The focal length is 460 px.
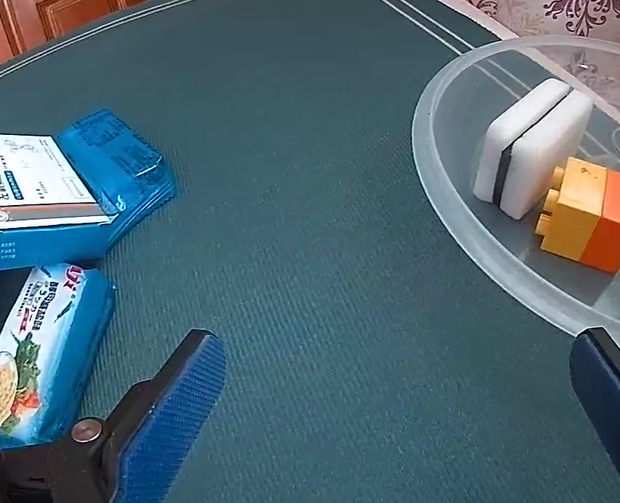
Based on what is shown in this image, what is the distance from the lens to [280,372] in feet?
0.55

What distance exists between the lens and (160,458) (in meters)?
0.09

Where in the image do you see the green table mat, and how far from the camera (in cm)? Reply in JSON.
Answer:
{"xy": [286, 143], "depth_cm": 24.6}

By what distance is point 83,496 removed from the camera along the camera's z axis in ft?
0.20

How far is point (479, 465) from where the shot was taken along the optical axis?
0.441 feet

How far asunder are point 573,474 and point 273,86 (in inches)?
10.61

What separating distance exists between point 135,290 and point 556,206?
184 mm

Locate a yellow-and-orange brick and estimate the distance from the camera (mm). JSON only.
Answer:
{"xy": [592, 214], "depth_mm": 152}

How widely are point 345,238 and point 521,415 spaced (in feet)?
0.34

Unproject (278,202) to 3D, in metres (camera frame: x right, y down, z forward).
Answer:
(-0.015, -0.023, 0.220)

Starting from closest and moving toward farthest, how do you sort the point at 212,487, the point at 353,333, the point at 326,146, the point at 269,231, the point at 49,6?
1. the point at 212,487
2. the point at 353,333
3. the point at 269,231
4. the point at 326,146
5. the point at 49,6

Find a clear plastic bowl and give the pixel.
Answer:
[456,217]

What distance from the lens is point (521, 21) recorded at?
0.30 metres

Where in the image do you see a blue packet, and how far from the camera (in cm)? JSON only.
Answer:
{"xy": [116, 166], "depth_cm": 21.5}

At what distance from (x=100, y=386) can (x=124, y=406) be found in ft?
0.33

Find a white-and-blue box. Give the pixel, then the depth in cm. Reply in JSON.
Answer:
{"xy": [29, 203], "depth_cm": 17.4}

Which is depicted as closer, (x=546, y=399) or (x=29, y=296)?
(x=546, y=399)

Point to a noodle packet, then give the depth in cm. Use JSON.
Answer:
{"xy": [43, 349], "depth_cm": 15.6}

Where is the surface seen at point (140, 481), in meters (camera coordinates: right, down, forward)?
(-0.035, 0.045, 0.076)

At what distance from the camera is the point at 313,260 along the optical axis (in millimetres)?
196

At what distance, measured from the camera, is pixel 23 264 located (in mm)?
167

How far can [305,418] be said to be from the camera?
0.15 meters

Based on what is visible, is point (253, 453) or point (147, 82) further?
point (147, 82)
